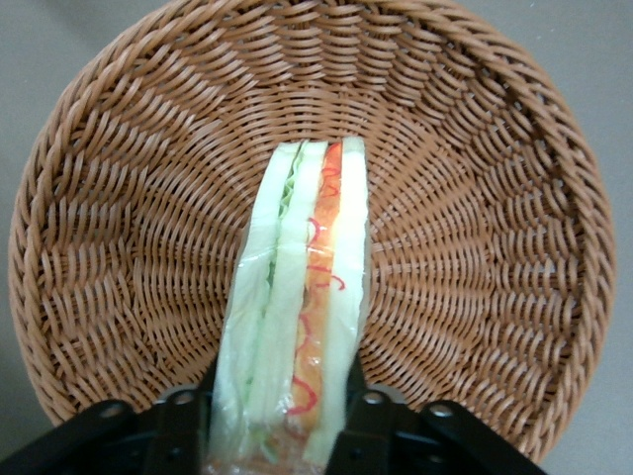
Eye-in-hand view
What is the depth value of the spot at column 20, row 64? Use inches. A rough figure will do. approx. 9 inches
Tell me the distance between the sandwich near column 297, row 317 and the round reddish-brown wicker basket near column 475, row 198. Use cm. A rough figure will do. approx. 14 centimetres
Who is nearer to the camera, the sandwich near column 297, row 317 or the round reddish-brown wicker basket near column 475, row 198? the sandwich
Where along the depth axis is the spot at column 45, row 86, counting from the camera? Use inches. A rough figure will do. approx. 9 inches
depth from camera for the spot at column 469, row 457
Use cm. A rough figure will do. approx. 9 centimetres
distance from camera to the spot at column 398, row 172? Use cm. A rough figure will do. approx. 22 centimetres
